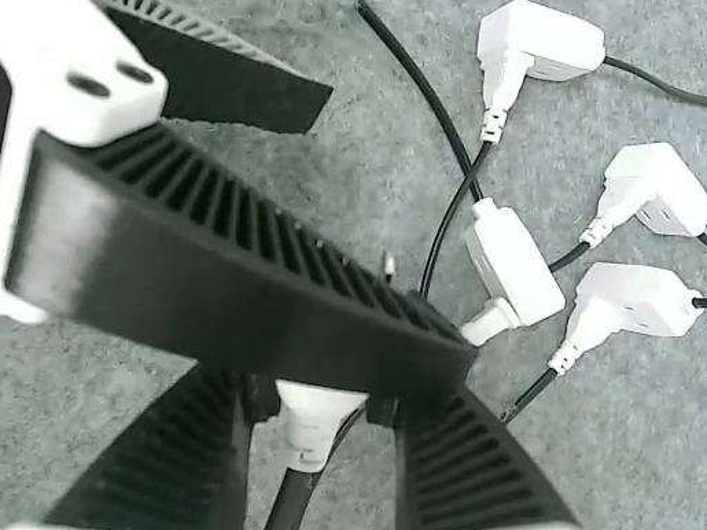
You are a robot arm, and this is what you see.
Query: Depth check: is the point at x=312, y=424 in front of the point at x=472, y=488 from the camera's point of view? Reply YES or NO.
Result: NO
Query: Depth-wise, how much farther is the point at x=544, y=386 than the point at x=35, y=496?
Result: 6.8 centimetres
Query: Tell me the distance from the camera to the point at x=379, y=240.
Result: 26.8 centimetres
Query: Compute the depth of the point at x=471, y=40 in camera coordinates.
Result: 27.9 centimetres
